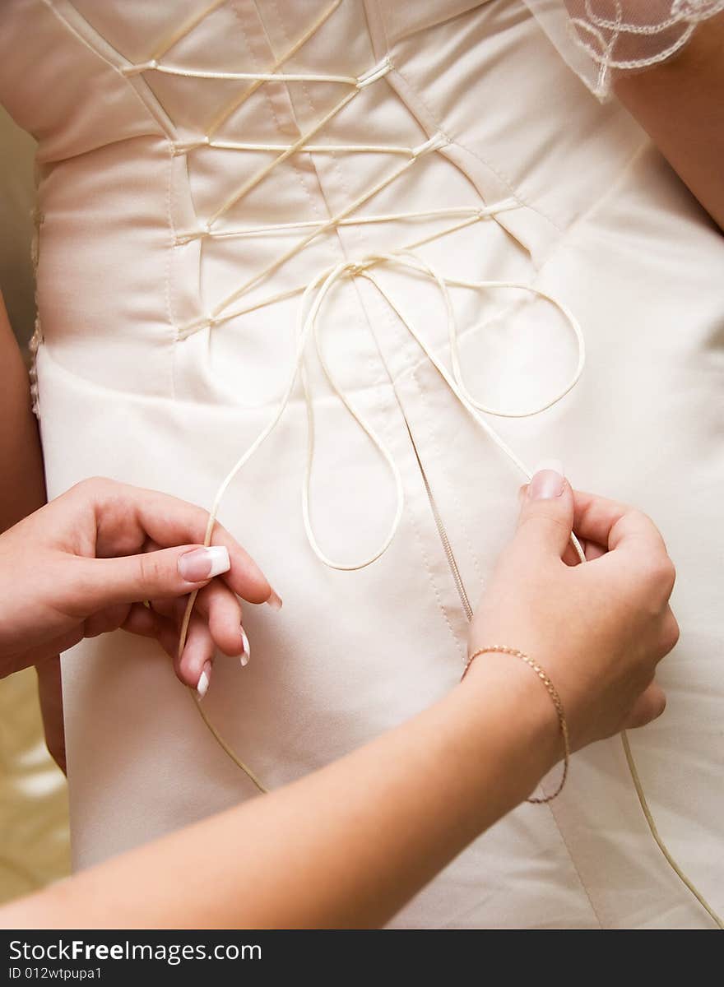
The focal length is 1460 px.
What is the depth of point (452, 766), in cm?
53.2
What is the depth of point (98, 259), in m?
0.703
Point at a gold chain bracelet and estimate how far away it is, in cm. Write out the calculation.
Pixel: (555, 704)
Edges: (503, 645), (565, 783)
Size in pixels = √((565 − 503)² + (783 − 645)²) = 151 px
Real size ≈ 5.8 cm
Distance = focal length × real size ÷ size in pixels = 1460 × 5.8 ÷ 151 = 56.1 cm
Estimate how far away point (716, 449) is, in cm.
65.4
